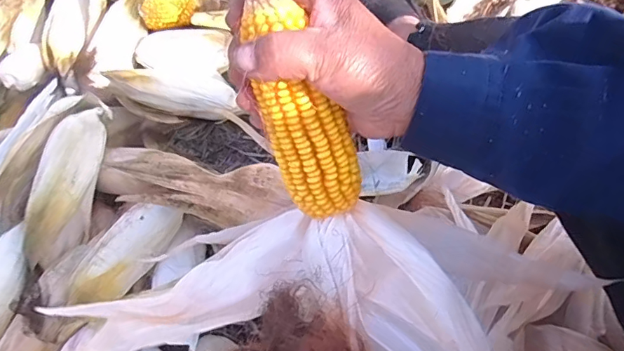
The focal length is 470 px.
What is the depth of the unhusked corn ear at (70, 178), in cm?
58.3
